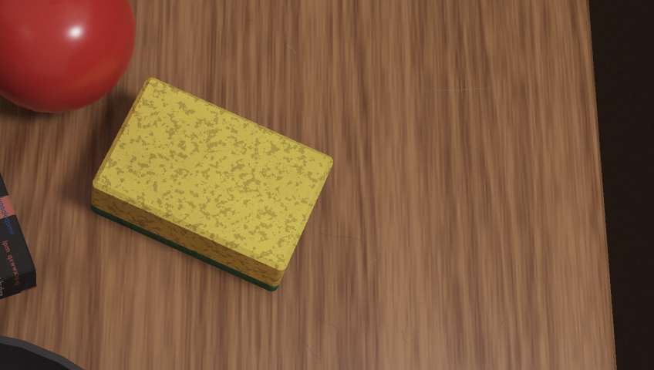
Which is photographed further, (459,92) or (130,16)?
(459,92)

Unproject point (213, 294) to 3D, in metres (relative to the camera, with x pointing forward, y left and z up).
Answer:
(0.644, 0.048, -0.047)

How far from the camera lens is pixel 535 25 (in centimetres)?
72.1

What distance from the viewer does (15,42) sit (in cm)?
61.1

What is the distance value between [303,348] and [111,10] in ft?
0.53

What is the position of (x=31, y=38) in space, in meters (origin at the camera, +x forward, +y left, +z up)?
(0.610, 0.119, 0.059)

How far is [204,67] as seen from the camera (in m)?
0.68

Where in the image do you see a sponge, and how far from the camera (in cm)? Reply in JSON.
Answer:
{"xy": [210, 183], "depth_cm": 62.9}

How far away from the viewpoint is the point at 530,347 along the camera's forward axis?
65.8 cm

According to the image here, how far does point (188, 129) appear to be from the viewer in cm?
63.7

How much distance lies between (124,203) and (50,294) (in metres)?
0.05

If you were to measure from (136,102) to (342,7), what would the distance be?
0.12 metres

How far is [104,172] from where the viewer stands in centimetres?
62.4

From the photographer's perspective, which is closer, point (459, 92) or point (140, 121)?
point (140, 121)

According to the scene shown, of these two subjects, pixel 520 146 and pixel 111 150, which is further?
pixel 520 146

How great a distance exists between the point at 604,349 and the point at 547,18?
164 mm

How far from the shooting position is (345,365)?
641 millimetres

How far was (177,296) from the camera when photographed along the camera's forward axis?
641 millimetres
